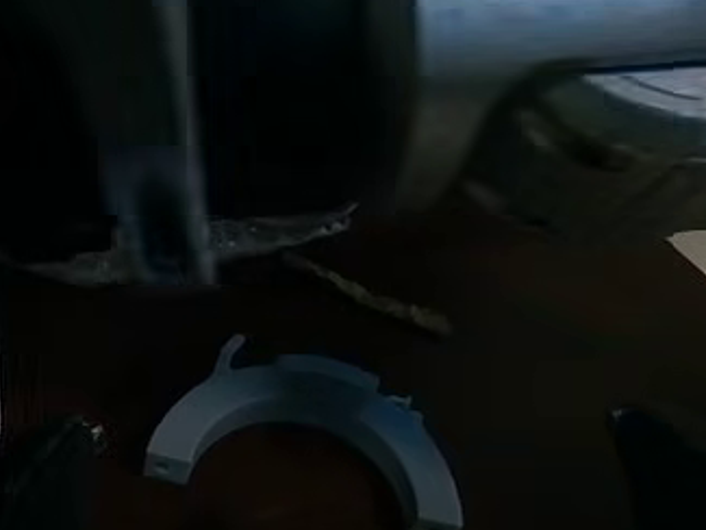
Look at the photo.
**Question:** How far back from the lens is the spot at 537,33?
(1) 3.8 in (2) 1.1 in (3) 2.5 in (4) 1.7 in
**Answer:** (1)

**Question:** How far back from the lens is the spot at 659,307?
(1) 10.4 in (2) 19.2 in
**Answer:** (1)

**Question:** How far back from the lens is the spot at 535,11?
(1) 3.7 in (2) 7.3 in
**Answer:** (1)

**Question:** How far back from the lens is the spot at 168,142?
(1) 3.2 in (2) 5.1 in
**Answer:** (1)

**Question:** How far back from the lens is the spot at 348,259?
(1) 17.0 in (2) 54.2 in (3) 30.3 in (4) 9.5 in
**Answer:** (4)

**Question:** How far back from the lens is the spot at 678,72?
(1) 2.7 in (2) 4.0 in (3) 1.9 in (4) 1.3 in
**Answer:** (2)

